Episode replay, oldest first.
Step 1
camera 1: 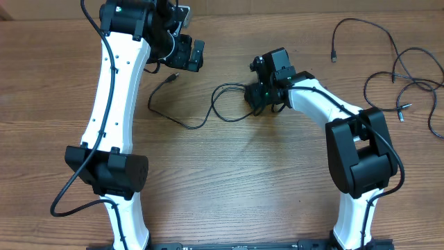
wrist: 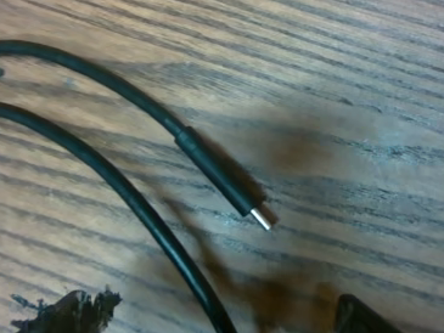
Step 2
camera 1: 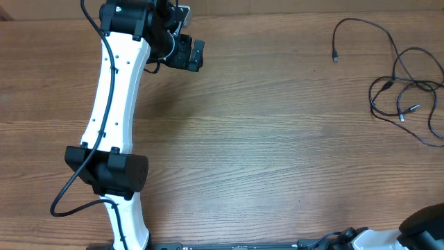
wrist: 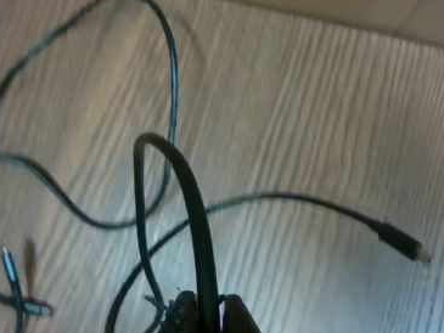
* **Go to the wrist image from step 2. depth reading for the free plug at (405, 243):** 30.5 centimetres
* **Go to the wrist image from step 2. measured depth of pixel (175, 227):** 32.4 centimetres
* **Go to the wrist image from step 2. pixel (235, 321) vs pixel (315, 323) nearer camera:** Pixel (235, 321)
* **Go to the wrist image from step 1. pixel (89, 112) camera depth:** 12.5 centimetres
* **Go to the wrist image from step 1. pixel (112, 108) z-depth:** 12.4 centimetres
